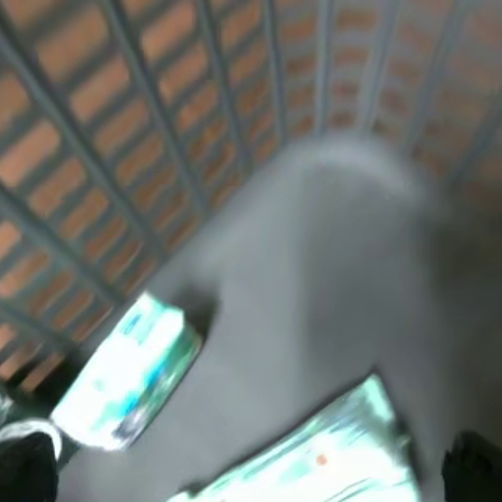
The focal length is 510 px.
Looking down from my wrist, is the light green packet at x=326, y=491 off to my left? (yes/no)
no
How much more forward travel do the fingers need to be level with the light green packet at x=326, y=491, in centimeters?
That'd be 10.9 centimeters.
